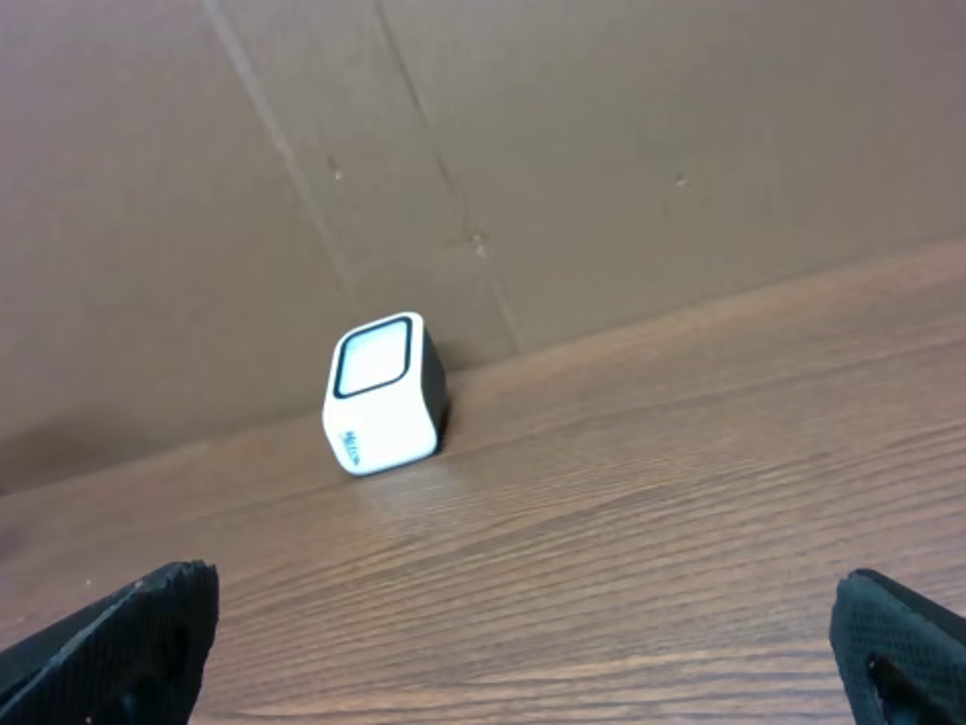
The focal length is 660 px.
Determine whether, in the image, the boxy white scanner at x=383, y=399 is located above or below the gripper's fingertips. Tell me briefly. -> The boxy white scanner at x=383, y=399 appears above the gripper's fingertips in the image.
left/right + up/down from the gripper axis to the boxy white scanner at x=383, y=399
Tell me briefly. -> You'd move 4.5 in left and 6.9 in down.
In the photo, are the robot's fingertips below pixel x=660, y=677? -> No.
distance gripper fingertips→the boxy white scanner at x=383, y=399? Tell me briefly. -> It's 17.4 in.
